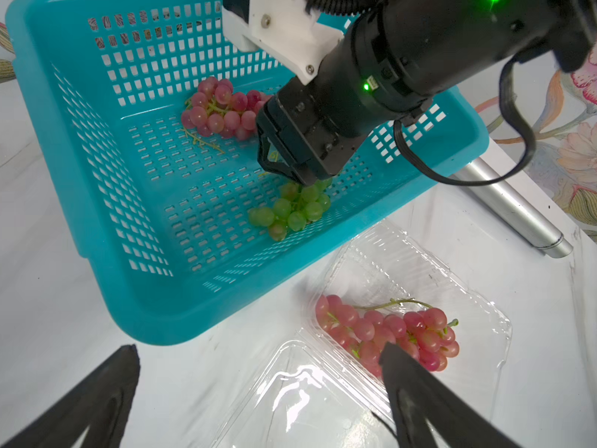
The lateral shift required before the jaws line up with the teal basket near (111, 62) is 14.0 centimetres left.
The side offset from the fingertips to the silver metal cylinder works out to 31.4 centimetres right.
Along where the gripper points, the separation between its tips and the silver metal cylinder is 24.4 centimetres.
